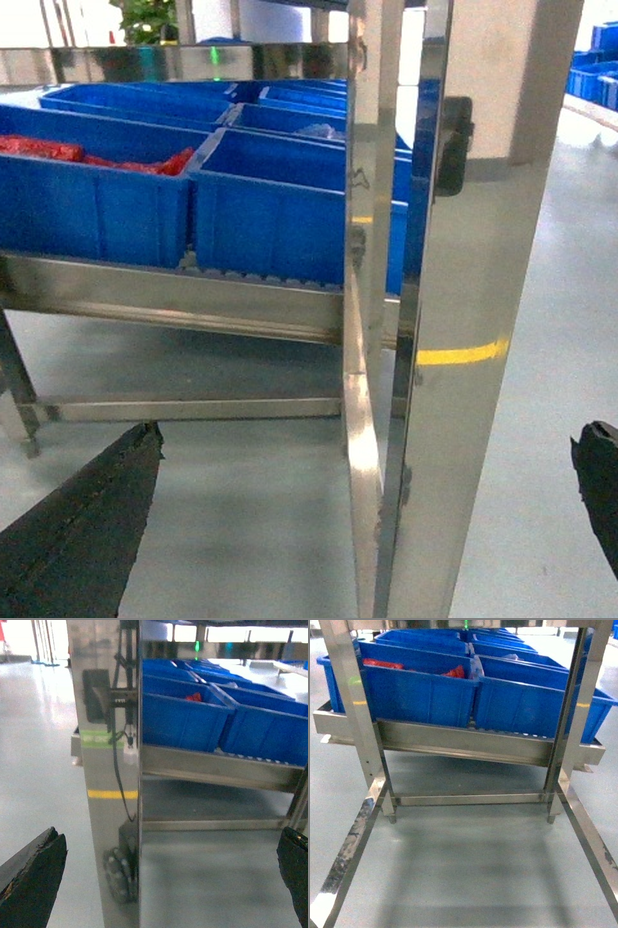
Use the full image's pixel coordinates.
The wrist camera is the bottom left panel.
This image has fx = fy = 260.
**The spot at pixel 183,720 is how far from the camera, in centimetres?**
83.1 centimetres or so.

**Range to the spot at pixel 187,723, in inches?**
It's roughly 33.0 inches from the lens.

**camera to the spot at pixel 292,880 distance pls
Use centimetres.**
It's 9.2 centimetres away.

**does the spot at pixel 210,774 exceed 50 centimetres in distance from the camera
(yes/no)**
yes

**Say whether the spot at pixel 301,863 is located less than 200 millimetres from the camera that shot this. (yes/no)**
yes

